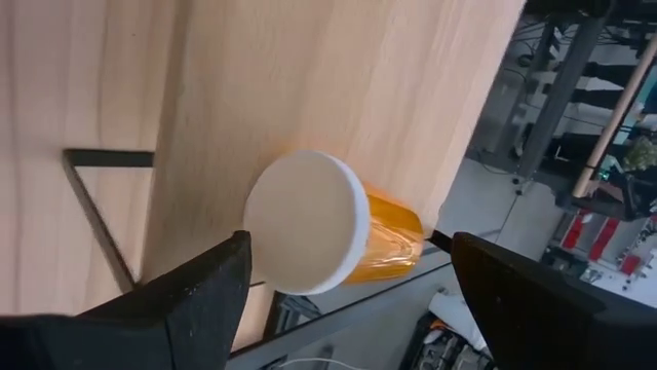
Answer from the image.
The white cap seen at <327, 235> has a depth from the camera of 4in.
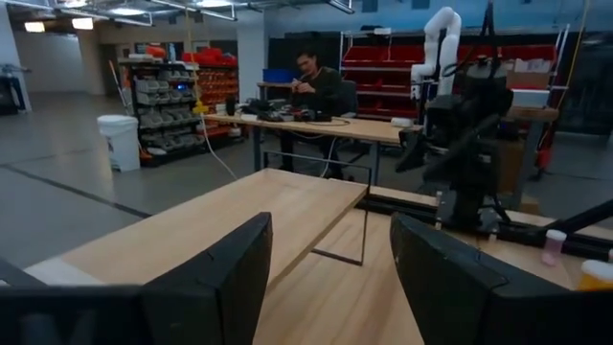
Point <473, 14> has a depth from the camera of 170in.
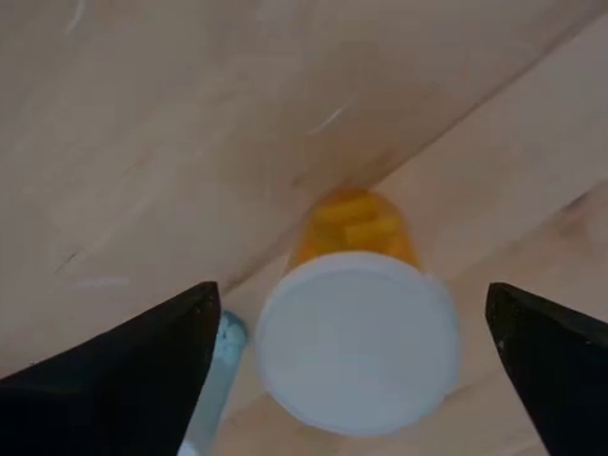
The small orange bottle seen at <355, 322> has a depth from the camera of 4in.
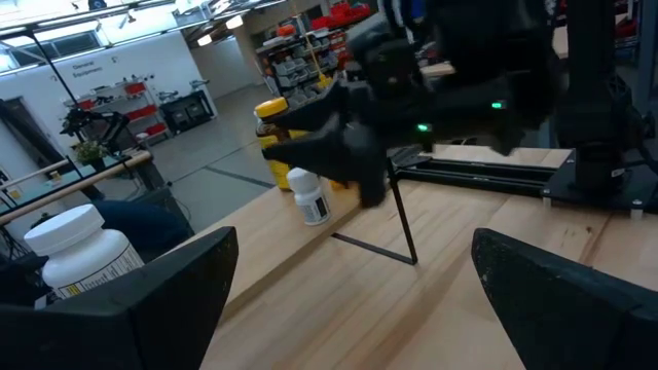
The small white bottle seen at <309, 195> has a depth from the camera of 15in.
